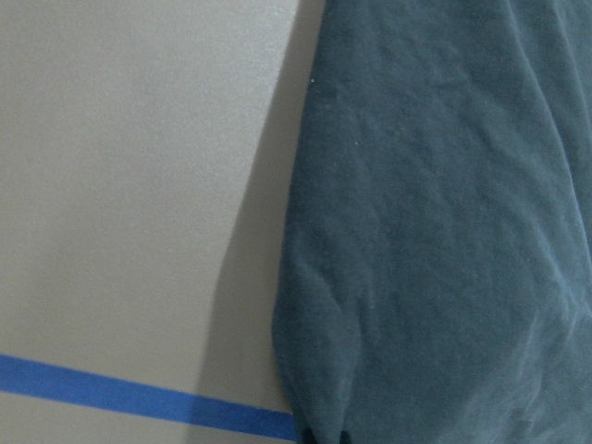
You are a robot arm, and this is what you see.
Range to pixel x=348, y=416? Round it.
16 cm

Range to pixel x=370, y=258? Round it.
17 cm

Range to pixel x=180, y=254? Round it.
14 cm

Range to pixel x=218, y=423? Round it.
15 cm

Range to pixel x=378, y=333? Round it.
17 cm

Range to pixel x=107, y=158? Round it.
13 cm

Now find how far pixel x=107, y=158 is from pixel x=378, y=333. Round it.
11 cm

